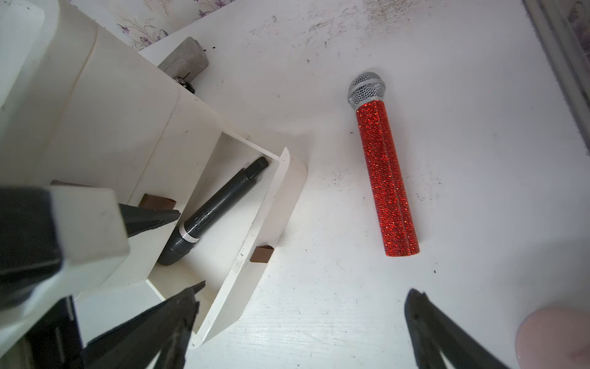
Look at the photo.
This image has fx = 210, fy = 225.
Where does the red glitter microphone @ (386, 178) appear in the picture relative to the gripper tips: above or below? above
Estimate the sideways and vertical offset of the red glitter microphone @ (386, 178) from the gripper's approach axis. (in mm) 109 millimeters to the right, 22 millimeters down
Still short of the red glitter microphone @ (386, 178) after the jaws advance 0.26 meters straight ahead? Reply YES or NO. NO
